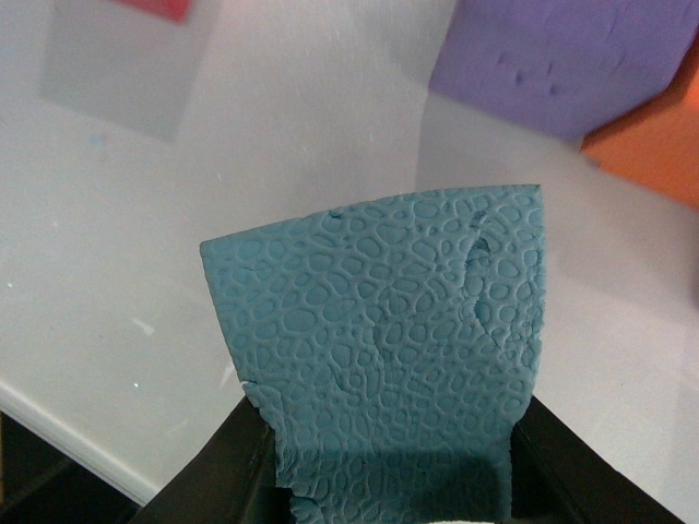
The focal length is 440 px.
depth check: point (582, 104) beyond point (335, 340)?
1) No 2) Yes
2) Yes
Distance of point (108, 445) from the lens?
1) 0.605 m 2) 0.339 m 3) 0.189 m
3) 0.189 m
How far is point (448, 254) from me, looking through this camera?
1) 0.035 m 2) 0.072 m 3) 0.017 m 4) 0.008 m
2) 0.072 m
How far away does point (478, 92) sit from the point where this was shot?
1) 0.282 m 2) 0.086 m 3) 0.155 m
3) 0.155 m
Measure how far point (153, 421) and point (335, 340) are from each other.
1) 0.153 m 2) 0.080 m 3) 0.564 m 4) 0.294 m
1) 0.153 m
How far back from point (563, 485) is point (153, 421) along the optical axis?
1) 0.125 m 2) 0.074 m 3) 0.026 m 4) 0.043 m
1) 0.125 m
